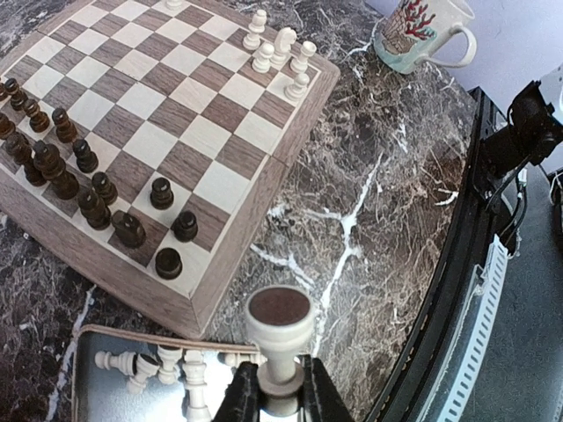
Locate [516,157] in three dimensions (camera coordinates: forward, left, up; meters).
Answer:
(0.324, -0.340, 0.076)

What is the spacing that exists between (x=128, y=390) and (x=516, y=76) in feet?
2.444

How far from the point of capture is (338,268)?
0.807 ft

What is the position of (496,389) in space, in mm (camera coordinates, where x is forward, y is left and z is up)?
(258, -276, -221)

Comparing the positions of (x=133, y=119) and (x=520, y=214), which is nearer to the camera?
(x=133, y=119)

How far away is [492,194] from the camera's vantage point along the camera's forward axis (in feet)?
1.160

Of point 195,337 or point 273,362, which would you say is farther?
point 195,337

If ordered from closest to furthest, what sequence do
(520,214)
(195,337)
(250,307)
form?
(250,307)
(195,337)
(520,214)

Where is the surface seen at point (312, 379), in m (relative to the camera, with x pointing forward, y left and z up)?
(0.074, -0.011, -0.046)

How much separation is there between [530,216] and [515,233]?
9.6 centimetres

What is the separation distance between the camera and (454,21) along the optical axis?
0.891 ft

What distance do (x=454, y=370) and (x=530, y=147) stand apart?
0.959 feet

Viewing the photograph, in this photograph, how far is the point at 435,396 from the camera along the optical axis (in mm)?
231

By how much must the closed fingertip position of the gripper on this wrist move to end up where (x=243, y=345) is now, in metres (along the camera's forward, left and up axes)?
(0.110, 0.025, -0.041)

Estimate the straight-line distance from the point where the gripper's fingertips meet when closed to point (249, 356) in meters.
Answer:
0.107

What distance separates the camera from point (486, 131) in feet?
1.347

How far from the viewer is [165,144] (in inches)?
8.04

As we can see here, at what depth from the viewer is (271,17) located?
33.3 centimetres

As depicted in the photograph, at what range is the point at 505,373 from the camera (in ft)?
0.885

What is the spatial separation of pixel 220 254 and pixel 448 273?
246 millimetres

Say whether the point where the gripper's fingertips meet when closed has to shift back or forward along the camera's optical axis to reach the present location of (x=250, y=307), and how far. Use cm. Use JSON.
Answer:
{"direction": "back", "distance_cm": 2.3}

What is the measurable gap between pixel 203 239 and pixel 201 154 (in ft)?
0.205

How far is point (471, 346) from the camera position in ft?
0.869

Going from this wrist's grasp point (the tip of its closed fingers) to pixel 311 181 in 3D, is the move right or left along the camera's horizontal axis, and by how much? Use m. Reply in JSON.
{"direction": "right", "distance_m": 0.031}

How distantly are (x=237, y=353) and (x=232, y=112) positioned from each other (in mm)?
180

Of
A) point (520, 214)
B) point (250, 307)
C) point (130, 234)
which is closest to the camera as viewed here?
point (250, 307)
